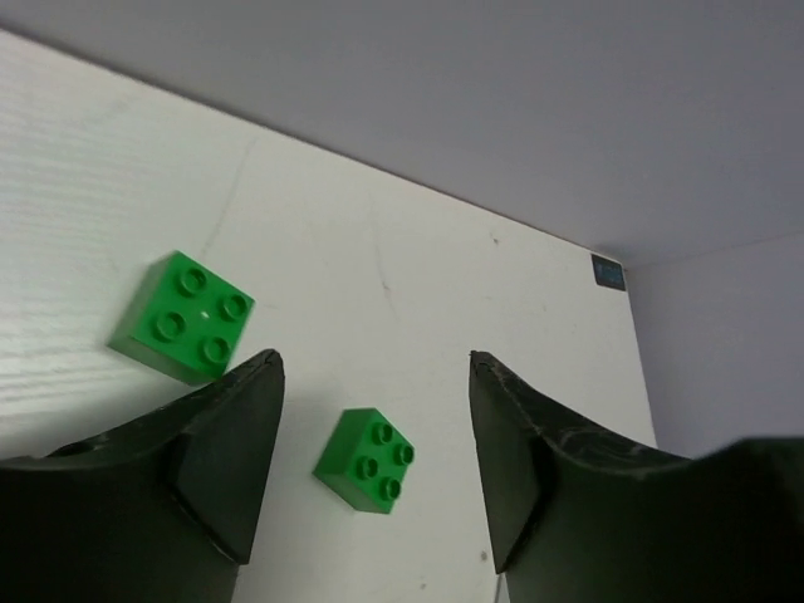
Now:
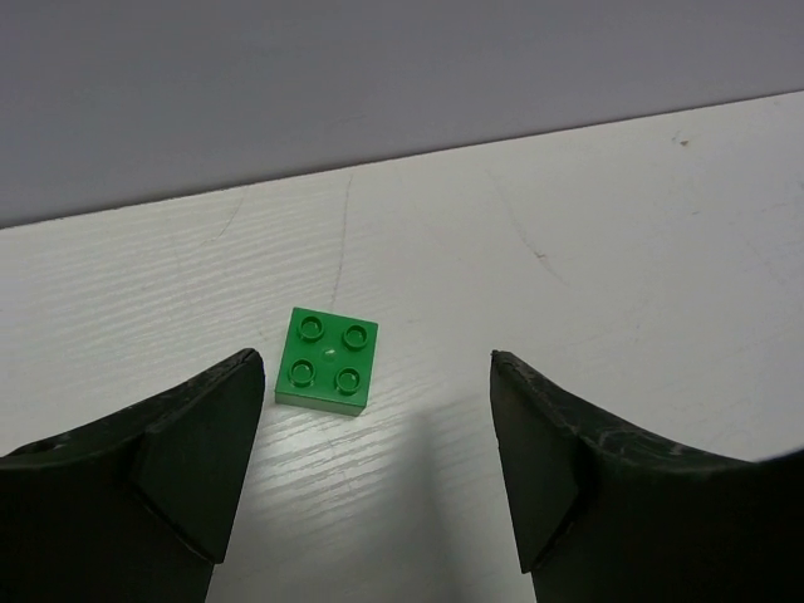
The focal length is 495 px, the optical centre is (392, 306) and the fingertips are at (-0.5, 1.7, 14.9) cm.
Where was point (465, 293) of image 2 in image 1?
[324, 297]
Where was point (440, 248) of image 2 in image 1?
[314, 246]
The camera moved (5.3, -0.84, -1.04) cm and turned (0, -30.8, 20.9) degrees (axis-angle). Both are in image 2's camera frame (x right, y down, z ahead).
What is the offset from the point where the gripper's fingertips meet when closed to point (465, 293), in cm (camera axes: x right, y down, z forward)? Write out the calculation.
Same point in image 1: (324, 297)
Lens distortion: small
Corrected for the turn = (324, 297) rotated by (0, 30.8, -20.9) degrees = (597, 271)
Disparity in x = 597 − 465 = 132 px
Pixels from centre = 597 − 392 = 205 px
Depth = (focal length × move right − pixels from centre × move ahead) / disparity = (495 × 5.3 − 205 × (-1.04)) / 132 = (2623.5 − (-213.2)) / 132 = 2836.7 / 132 = 21.5 cm
Right of the camera = (x − centre x) × depth / focal length = (465 − 392) × 21.5 / 495 = 3.2 cm
Down from the camera = (y − centre y) × depth / focal length = (293 − 306) × 21.5 / 495 = -0.6 cm
From the fingertips = (right, down, depth) − fingertips = (3.2, -0.6, 21.5) − (-0.5, 1.7, 14.9) = (3.7, -2.3, 6.6) cm
Would the fingertips close on that exact spot? no
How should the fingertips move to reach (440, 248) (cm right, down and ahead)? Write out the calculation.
Same point in image 1: (314, 246)
Lens distortion: small
Corrected for the turn = (314, 246) rotated by (0, 30.8, -20.9) degrees = (566, 226)
Disparity in x = 566 − 440 = 126 px
Pixels from centre = 566 − 392 = 174 px
Depth = (focal length × move right − pixels from centre × move ahead) / disparity = (495 × 5.3 − 174 × (-1.04)) / 126 = (2623.5 − (-180.96)) / 126 = 2804.46 / 126 = 22.3 cm
Right of the camera = (x − centre x) × depth / focal length = (440 − 392) × 22.3 / 495 = 2.2 cm
Down from the camera = (y − centre y) × depth / focal length = (248 − 306) × 22.3 / 495 = -2.6 cm
From the fingertips = (right, down, depth) − fingertips = (2.2, -2.6, 22.3) − (-0.5, 1.7, 14.9) = (2.7, -4.3, 7.4) cm
Would the fingertips close on that exact spot? no
